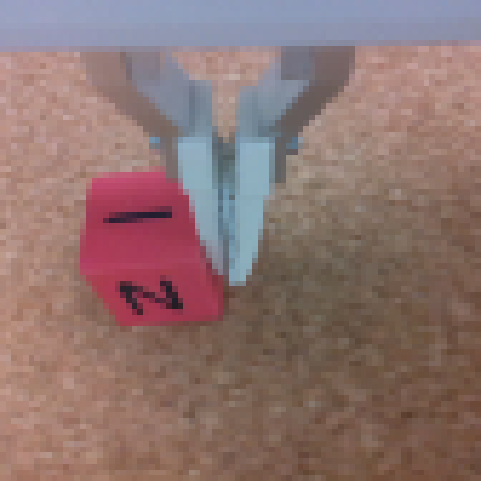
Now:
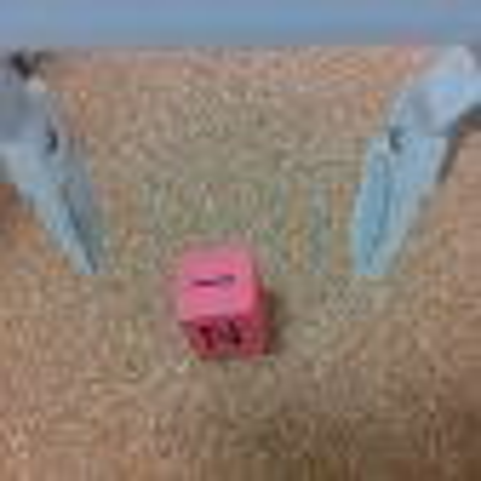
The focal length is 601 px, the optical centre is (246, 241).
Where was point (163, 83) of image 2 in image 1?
out of view
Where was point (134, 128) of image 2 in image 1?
out of view
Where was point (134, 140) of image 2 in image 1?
out of view
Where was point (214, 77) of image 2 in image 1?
out of view
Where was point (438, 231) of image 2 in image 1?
[78, 162]
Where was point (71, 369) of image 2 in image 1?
out of view
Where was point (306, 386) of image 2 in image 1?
out of view
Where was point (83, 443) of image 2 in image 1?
out of view
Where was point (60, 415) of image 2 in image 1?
out of view
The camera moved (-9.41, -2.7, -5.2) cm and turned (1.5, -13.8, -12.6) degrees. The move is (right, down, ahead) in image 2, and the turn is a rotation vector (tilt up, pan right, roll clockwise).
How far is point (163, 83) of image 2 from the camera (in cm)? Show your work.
Match in image 1: out of view, so can't triangulate
Estimated depth: about 40.6 cm
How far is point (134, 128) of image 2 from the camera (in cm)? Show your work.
Match in image 1: out of view, so can't triangulate
Estimated depth: about 38.4 cm
